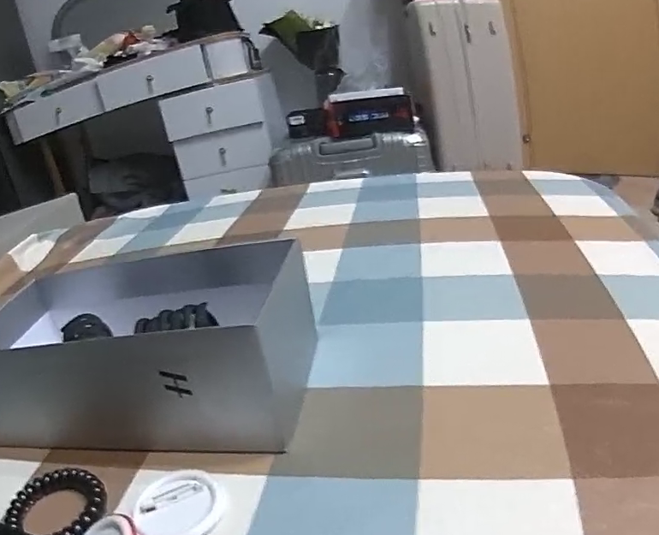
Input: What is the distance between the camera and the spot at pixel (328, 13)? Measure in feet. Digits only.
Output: 6.5
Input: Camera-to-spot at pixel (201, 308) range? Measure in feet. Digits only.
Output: 0.9
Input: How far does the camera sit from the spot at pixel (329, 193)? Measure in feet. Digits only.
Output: 2.0
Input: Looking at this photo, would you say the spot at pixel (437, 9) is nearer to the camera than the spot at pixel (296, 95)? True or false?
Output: true
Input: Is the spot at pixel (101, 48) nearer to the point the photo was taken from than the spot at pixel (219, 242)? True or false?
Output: false
